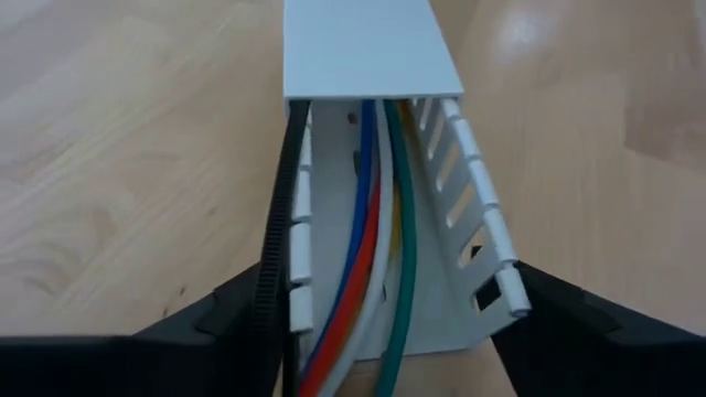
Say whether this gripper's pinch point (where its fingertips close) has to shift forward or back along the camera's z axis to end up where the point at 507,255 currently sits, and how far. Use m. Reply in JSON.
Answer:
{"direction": "back", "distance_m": 0.025}

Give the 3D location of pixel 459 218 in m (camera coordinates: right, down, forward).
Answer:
(0.030, 0.005, 0.104)

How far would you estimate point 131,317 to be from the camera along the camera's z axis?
4.38 inches

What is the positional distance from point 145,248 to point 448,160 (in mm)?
107

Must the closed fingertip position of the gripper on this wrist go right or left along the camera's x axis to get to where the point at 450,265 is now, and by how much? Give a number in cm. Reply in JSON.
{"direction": "right", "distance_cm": 2.0}

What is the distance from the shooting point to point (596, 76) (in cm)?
19.4

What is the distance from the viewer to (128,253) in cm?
12.2

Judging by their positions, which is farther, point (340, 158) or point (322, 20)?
point (340, 158)

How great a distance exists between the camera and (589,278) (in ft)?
0.425

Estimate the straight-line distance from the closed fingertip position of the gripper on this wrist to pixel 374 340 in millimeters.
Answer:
24

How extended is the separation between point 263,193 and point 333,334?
0.062 m

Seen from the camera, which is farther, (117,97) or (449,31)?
(449,31)

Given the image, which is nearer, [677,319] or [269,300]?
[269,300]

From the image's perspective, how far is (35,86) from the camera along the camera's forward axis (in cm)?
16.0

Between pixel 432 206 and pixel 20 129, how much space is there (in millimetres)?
170

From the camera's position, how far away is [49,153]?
0.463 feet

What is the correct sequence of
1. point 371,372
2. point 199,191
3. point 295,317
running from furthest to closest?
point 199,191, point 371,372, point 295,317

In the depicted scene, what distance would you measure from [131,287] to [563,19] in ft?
0.894

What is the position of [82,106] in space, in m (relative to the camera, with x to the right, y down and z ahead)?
(-0.120, -0.042, 0.156)

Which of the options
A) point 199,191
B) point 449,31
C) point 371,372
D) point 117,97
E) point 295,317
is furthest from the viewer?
point 449,31

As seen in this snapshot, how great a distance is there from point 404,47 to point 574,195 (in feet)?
0.316

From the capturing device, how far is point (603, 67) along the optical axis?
0.199 metres

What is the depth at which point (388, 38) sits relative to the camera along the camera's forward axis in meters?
0.116

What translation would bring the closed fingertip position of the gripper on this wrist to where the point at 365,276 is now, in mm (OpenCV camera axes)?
(-7, 4, 3)

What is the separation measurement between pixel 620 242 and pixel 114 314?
7.21 inches

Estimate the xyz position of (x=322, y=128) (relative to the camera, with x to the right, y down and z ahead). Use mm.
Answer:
(-14, -31, 149)

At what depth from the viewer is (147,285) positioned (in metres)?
0.117
